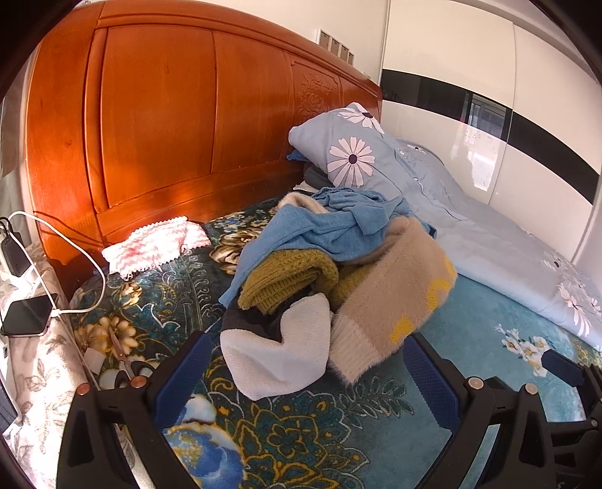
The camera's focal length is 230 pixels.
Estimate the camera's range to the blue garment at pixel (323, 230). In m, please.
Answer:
0.280
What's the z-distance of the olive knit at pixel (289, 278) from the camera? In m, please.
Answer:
0.276
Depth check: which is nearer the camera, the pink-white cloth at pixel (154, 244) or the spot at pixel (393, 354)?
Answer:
spot at pixel (393, 354)
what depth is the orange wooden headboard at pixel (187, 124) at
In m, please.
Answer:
0.371
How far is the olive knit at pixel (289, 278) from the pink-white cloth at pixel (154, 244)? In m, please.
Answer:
0.284
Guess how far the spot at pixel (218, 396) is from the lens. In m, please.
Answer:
0.218
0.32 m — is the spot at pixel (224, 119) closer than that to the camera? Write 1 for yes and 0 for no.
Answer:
0
